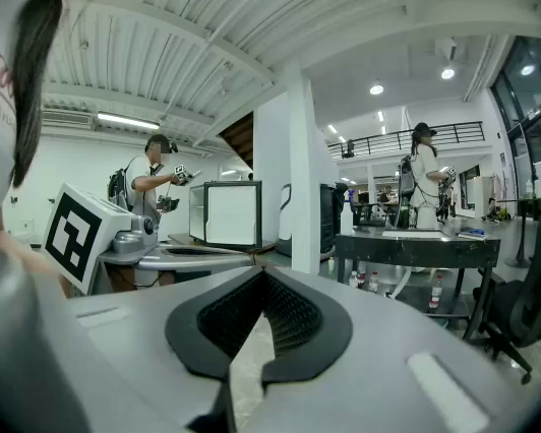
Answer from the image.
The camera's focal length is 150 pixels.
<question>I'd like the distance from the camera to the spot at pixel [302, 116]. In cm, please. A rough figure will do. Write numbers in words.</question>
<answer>one hundred twenty-eight centimetres</answer>
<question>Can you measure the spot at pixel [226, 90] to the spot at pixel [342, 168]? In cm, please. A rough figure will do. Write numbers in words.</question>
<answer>five hundred forty-four centimetres</answer>
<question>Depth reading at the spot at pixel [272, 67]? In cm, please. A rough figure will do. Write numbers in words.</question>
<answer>one hundred forty-two centimetres</answer>
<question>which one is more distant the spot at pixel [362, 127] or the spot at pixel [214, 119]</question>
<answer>the spot at pixel [362, 127]</answer>
